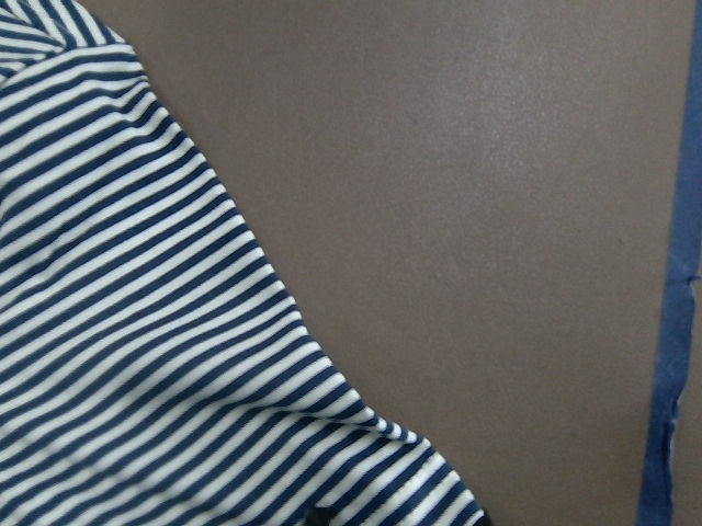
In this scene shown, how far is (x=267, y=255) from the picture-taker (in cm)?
16.4

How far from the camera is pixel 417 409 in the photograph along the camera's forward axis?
15.6 centimetres

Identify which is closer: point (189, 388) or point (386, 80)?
point (189, 388)

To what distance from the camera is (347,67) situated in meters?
0.174

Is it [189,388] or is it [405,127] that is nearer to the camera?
[189,388]

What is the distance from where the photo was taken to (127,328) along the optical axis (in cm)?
15.4

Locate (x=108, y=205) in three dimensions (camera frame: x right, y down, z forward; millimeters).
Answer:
(-78, -18, 161)

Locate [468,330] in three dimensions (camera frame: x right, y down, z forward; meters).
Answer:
(0.037, 0.022, 0.159)

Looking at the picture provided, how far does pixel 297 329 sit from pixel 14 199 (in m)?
0.095

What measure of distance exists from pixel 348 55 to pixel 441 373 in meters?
0.111

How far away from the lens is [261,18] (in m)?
0.177

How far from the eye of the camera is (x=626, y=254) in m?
0.162

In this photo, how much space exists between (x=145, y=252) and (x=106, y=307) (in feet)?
0.066

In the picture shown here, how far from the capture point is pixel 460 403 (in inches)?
6.13

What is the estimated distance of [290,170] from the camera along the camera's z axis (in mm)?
168

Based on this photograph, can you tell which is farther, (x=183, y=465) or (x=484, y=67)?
(x=484, y=67)

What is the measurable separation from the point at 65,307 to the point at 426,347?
0.111 metres

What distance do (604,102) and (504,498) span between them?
13.2 centimetres

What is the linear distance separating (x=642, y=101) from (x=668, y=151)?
0.76 inches

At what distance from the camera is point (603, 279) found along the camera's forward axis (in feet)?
0.528

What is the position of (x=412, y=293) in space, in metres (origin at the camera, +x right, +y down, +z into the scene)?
(0.019, 0.010, 0.161)
